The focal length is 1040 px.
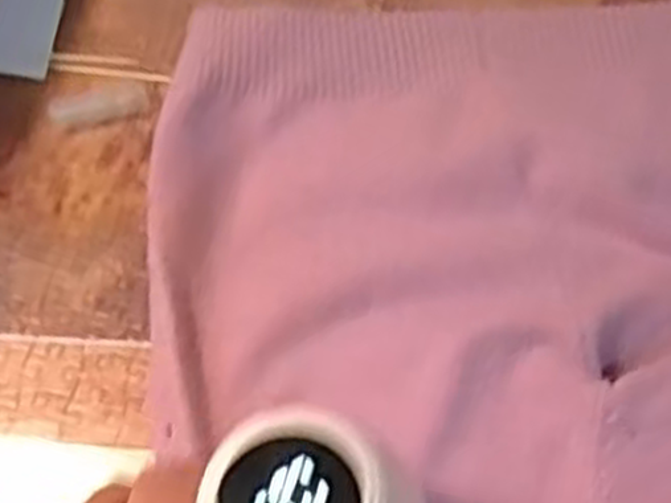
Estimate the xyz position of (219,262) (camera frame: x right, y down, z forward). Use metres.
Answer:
(-0.044, 0.004, 0.401)

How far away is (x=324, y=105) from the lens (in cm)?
43.7

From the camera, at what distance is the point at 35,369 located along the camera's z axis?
0.397 metres

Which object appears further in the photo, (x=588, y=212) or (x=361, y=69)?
(x=361, y=69)

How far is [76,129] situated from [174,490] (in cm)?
21.1

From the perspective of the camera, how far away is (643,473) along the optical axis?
33.0cm

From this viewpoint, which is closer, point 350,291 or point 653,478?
point 653,478

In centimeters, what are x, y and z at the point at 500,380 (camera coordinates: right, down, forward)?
(5.8, 4.6, 36.2)

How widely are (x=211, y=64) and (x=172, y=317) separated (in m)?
0.115

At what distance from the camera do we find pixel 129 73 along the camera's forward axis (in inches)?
18.50

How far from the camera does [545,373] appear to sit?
358 mm

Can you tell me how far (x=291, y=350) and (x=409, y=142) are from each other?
0.103m

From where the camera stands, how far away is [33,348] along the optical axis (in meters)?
0.401

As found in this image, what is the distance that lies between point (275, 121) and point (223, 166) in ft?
0.101

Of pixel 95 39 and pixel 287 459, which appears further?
pixel 95 39

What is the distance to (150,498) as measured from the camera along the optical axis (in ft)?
0.938

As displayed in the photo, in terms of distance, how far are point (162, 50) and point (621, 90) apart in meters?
0.203

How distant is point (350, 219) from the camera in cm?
41.2

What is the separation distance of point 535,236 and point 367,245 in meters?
0.065

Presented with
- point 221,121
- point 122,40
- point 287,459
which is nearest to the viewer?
point 287,459

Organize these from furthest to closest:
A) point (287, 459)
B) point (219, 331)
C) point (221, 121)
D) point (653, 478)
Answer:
point (221, 121) → point (219, 331) → point (653, 478) → point (287, 459)

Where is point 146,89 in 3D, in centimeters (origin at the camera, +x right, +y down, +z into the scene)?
(-8.0, -6.9, 46.2)

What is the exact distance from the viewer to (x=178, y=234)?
40.3 centimetres
